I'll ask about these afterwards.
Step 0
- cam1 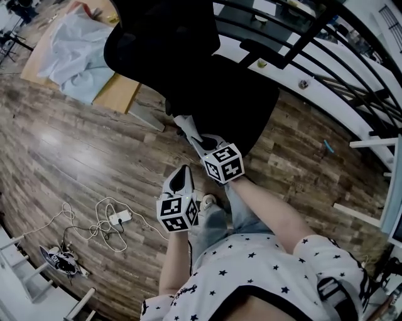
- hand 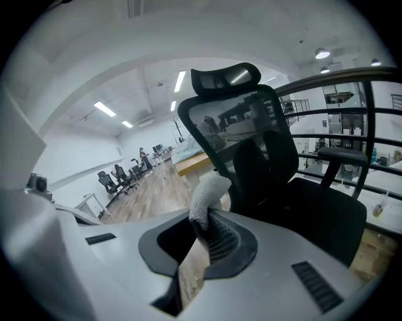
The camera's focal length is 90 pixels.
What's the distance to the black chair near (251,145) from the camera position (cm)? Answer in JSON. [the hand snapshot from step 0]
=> {"estimate_cm": 34.9}
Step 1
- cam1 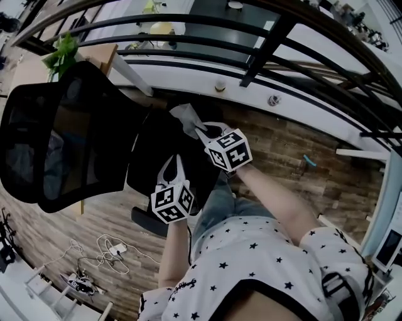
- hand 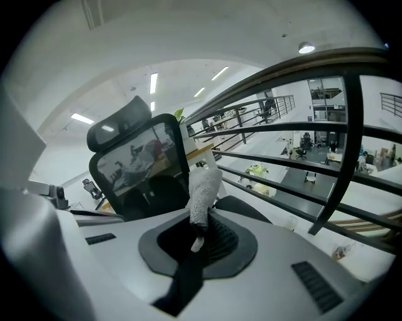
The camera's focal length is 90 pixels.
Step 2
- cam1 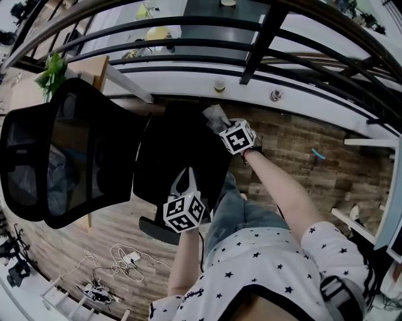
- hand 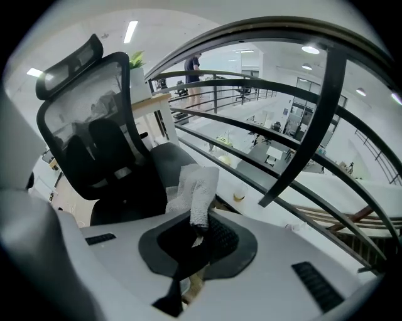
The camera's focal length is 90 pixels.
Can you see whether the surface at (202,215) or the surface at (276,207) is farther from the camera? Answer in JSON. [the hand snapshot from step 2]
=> {"estimate": "surface at (276,207)"}
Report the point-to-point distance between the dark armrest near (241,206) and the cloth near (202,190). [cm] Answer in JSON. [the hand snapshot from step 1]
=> {"estimate_cm": 22.3}
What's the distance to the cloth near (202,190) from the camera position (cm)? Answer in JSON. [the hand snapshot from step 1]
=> {"estimate_cm": 10.4}
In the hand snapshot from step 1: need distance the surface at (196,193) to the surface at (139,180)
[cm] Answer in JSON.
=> {"estimate_cm": 39.0}
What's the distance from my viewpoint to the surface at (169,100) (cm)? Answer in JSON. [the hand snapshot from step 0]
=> {"estimate_cm": 383.0}
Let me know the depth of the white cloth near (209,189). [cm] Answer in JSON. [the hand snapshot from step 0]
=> {"estimate_cm": 10.8}
